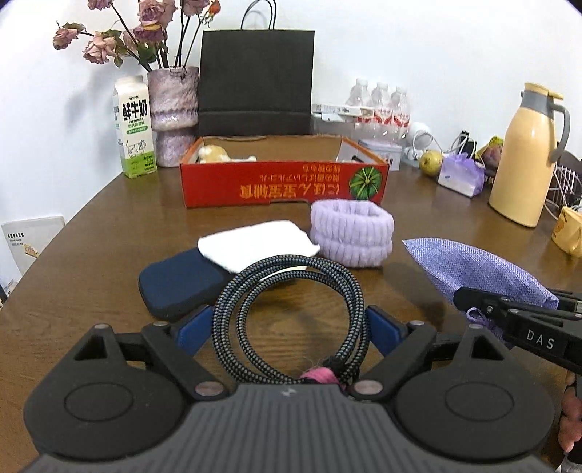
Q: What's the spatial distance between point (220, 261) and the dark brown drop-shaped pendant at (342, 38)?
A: not in the image
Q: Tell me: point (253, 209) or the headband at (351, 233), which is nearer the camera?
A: the headband at (351, 233)
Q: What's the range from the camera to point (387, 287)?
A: approx. 26.3 centimeters
